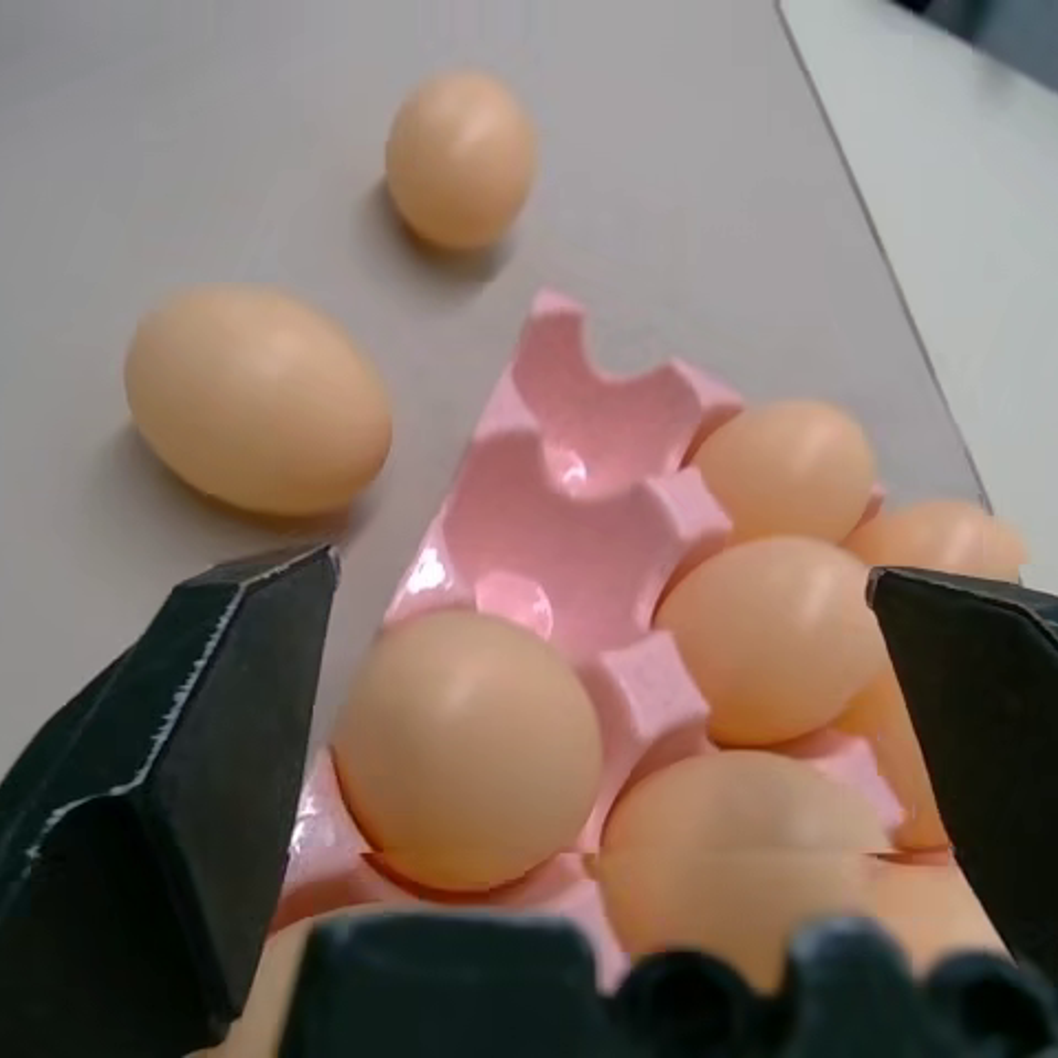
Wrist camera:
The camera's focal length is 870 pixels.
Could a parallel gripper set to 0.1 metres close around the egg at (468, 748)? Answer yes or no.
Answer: yes
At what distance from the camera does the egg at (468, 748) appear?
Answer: About 0.121 metres.
